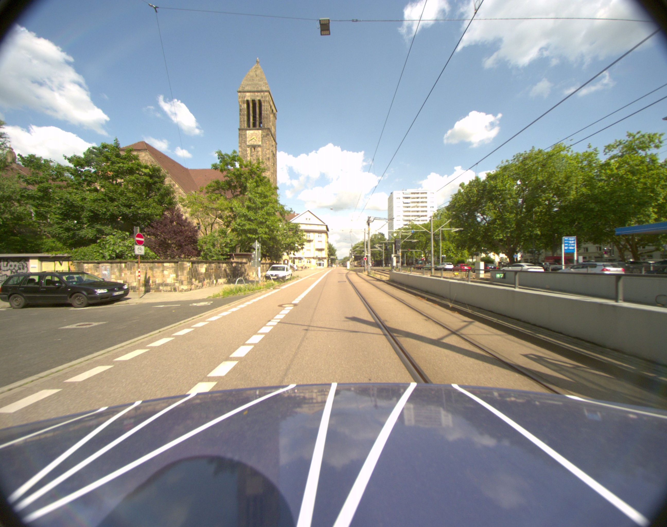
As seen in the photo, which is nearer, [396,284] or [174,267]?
[174,267]

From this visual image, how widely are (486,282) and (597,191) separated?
3509cm

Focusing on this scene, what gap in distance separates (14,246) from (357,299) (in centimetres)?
3089

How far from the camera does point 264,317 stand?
7.64 metres

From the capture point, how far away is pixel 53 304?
9.49 m

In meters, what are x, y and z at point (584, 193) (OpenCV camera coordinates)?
(38.78, -11.23, 36.38)

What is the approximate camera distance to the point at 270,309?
9059 millimetres

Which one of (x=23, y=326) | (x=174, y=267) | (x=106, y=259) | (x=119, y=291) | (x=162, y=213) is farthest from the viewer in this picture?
(x=162, y=213)

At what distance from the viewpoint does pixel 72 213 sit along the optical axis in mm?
16113

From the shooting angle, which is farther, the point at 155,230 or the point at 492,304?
the point at 155,230

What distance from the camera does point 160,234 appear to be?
18.6 m

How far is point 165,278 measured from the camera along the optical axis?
13.3 metres

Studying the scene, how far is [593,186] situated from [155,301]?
58312mm

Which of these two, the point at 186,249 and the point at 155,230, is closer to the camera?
the point at 155,230

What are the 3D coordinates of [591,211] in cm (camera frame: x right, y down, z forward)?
(3965, -837, 3621)

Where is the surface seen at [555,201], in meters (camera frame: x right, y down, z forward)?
(41.74, -12.12, 44.30)

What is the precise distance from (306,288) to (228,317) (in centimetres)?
875

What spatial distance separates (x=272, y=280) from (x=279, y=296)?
257 inches

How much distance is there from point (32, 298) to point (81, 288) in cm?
175

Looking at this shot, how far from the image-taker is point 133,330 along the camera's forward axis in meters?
6.50

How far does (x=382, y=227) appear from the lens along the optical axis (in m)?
35.6

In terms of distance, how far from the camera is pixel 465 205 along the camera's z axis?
150ft

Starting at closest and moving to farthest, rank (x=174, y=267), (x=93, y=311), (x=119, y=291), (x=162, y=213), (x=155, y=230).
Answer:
(x=93, y=311) < (x=119, y=291) < (x=174, y=267) < (x=155, y=230) < (x=162, y=213)
